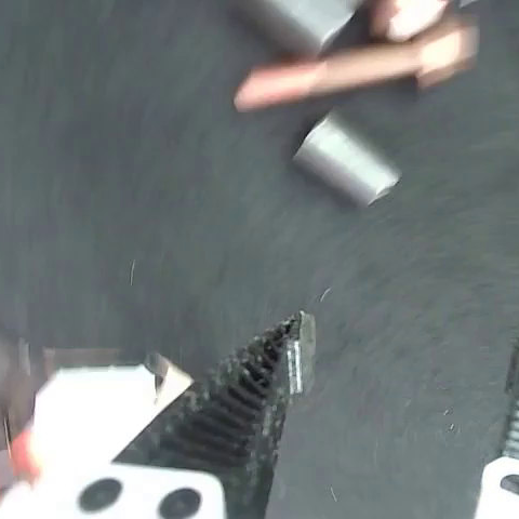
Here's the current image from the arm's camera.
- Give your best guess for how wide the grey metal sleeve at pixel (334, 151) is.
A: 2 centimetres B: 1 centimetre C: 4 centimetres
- A
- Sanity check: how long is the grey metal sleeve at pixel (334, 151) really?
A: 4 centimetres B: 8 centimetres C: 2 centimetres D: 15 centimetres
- A
